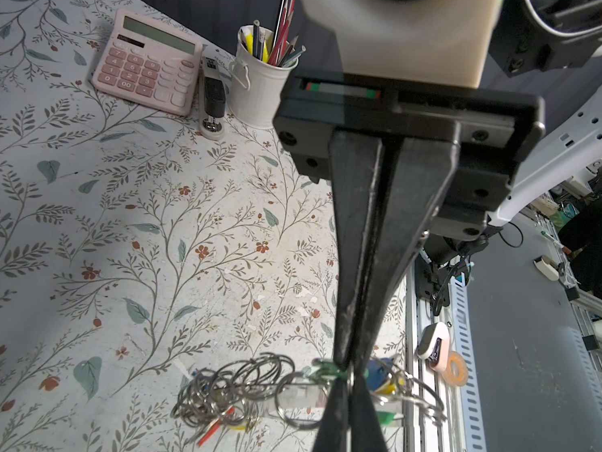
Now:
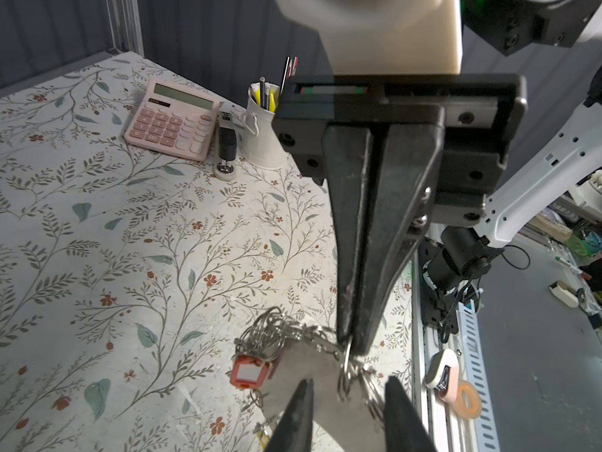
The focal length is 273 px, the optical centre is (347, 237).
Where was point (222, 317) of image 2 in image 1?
[217, 290]
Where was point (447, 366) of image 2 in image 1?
[439, 338]
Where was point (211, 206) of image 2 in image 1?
[198, 168]
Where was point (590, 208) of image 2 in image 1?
[576, 183]
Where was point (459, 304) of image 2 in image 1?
[451, 278]
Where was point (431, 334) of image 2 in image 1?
[424, 307]
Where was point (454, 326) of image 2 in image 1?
[446, 300]
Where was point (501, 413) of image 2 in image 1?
[483, 378]
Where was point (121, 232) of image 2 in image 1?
[98, 197]
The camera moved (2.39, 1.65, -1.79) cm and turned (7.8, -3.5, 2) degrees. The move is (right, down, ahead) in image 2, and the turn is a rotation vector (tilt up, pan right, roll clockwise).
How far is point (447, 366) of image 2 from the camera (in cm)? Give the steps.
Match in image 1: (439, 338)
Lens distortion: small, but non-square pixels can throw off triangulation
Estimated depth ≈ 41.2 cm
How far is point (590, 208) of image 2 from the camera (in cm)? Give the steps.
Match in image 1: (576, 183)
Lens distortion: small
With the camera's turn undone = (576, 183) rotated by (-7.8, 3.5, -2) degrees = (599, 210)
Parallax in x = 599 - 590 = 9 px, too small to triangulate
Estimated depth ≈ 110.9 cm
